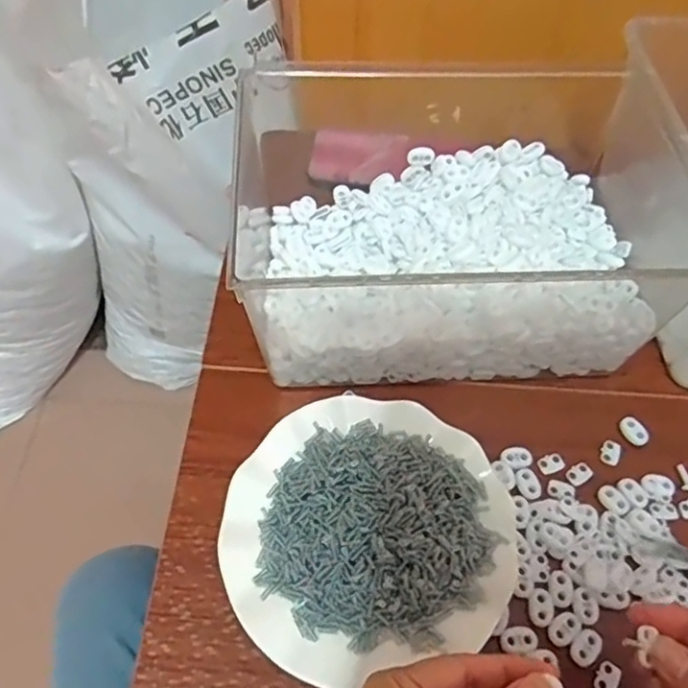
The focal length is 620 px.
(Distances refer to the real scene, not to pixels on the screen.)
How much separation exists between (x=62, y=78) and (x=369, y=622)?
0.523m

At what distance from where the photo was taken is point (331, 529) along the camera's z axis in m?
0.396

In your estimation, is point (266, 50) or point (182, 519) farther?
point (266, 50)

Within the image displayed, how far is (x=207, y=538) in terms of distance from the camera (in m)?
0.415

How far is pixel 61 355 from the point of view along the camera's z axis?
1004 millimetres

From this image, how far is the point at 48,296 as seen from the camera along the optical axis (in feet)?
2.945

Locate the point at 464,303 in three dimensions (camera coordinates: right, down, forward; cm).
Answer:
(8.7, -2.9, 44.7)

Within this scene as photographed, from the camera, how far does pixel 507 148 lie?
50.6cm

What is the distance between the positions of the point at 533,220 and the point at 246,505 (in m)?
0.300

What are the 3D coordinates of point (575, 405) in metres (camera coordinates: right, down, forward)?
(0.178, 0.047, 0.474)

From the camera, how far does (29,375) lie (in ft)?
3.205

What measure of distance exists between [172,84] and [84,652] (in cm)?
57.1

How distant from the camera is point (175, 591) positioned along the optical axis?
1.300 feet

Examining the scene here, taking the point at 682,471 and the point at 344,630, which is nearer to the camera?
the point at 344,630

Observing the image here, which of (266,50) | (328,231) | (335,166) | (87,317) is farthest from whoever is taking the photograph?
(87,317)

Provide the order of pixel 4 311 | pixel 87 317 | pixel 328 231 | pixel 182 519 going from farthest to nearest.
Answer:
pixel 87 317, pixel 4 311, pixel 328 231, pixel 182 519

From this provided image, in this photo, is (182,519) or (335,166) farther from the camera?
(335,166)

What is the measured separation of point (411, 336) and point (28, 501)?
1.077 meters

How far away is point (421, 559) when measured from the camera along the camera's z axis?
0.388 m

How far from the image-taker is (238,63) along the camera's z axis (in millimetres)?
692

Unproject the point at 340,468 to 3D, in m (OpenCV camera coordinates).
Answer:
(-0.002, 0.083, 0.413)

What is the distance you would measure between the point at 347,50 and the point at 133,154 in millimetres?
236

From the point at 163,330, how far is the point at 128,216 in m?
0.214
